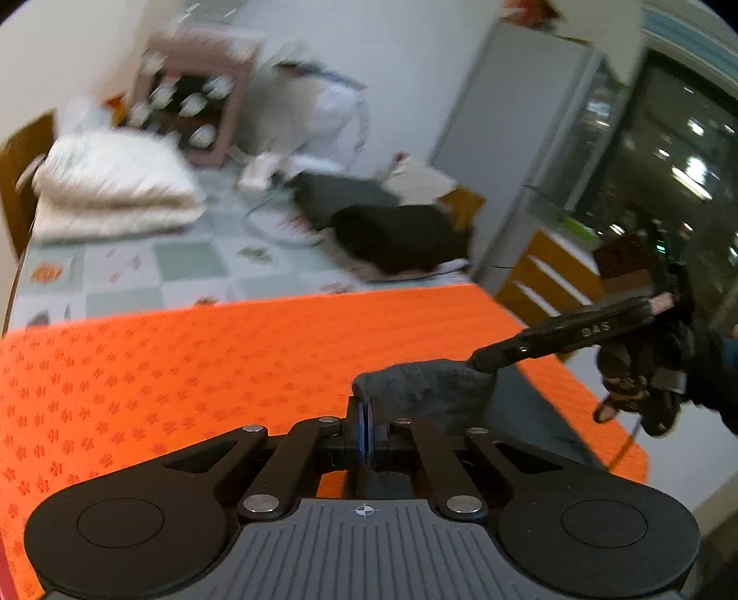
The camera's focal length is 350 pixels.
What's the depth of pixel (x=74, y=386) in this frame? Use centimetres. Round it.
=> From the viewpoint of this photo, pixel (x=74, y=386) is 21 cm away.
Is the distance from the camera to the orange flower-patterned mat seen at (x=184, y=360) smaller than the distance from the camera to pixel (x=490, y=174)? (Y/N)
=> Y
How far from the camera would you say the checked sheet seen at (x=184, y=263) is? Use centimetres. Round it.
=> The checked sheet seen at (x=184, y=263) appears at a camera distance of 41 cm.
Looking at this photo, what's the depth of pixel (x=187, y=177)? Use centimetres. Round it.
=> In camera coordinates, pixel (x=187, y=177) has a depth of 44 cm.
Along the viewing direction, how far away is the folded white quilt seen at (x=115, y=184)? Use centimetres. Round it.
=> Relative to the camera, the folded white quilt seen at (x=115, y=184) sits at a depth of 33 cm.
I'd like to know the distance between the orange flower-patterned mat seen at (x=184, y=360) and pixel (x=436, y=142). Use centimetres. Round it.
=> The orange flower-patterned mat seen at (x=184, y=360) and pixel (x=436, y=142) are 153 cm apart.
